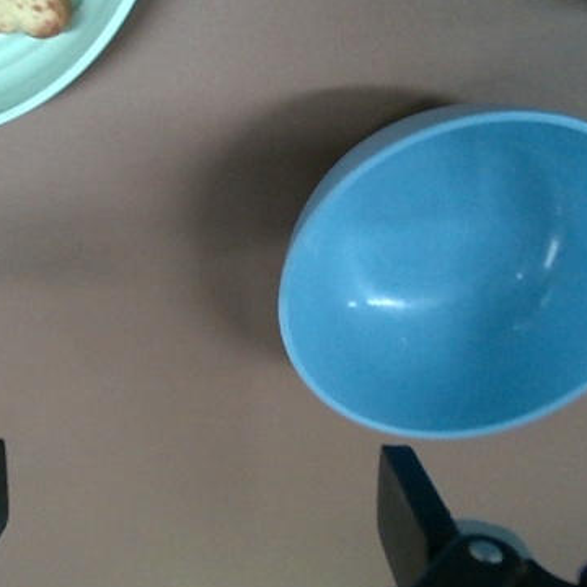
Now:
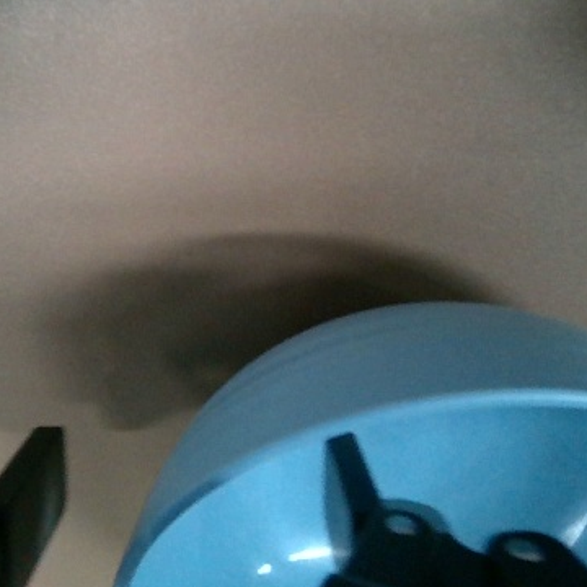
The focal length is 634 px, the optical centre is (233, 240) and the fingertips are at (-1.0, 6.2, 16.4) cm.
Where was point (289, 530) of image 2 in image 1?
[360, 275]
